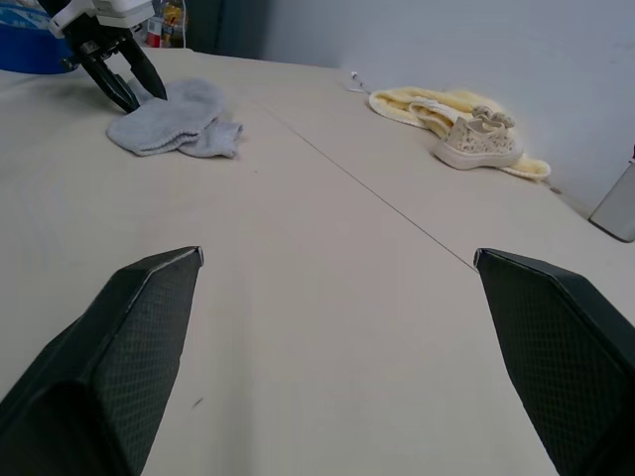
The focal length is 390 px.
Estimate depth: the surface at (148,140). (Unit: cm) Looking through the camera, the surface at (148,140) is about 38.6 cm away.
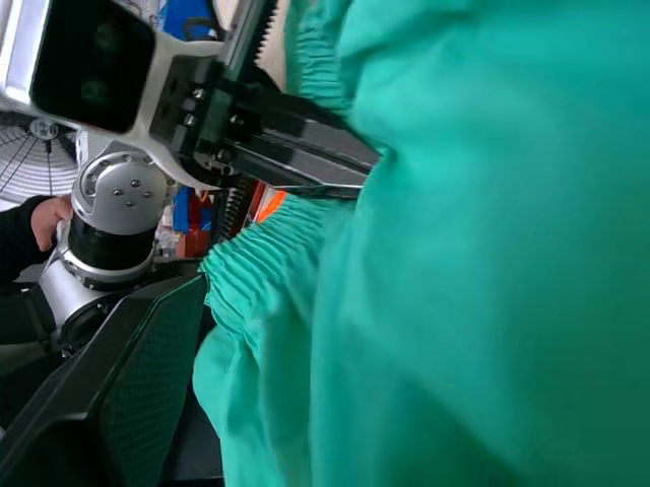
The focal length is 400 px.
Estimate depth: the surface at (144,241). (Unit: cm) Looking through the camera, the surface at (144,241) is about 27.1 cm away.
